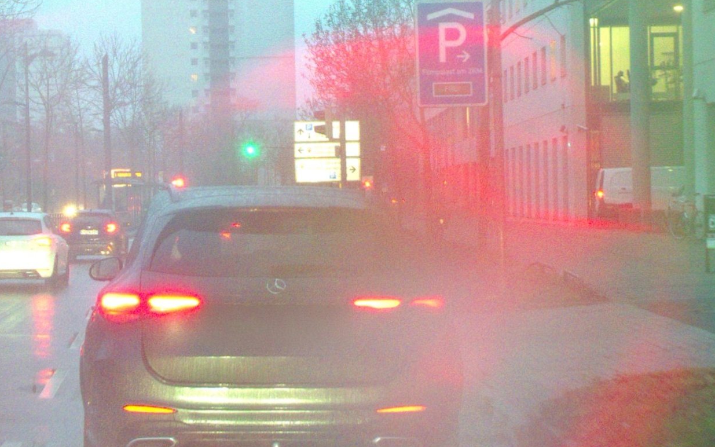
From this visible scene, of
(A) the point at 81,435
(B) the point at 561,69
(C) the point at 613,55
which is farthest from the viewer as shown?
(B) the point at 561,69

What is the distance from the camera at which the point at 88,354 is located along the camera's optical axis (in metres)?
8.70

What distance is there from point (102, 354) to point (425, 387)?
1.43 metres

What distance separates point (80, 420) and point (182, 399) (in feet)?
1.52

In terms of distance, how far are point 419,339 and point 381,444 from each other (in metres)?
0.49

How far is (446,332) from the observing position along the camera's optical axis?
8.96m

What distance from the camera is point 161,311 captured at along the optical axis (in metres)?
8.73

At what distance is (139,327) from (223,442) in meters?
0.63

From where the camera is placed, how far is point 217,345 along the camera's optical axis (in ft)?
28.8

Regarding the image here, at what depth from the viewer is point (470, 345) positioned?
8.83m

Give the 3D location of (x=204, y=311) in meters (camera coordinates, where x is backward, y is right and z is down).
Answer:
(-8.78, -0.68, 0.39)

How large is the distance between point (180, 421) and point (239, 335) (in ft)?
1.51

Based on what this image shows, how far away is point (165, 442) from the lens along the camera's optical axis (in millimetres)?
8731

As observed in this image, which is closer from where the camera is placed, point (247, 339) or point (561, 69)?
point (247, 339)

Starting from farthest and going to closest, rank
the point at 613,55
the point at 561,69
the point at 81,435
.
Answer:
the point at 561,69, the point at 613,55, the point at 81,435

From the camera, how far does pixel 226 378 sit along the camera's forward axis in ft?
28.8

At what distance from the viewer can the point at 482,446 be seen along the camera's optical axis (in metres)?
8.80

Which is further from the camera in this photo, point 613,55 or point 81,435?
point 613,55

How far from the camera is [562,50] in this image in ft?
247

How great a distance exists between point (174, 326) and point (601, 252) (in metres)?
1.92

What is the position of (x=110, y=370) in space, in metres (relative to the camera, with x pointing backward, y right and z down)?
(-8.76, -1.09, 0.65)

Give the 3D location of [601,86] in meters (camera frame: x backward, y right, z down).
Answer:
(-67.16, 8.21, -4.58)
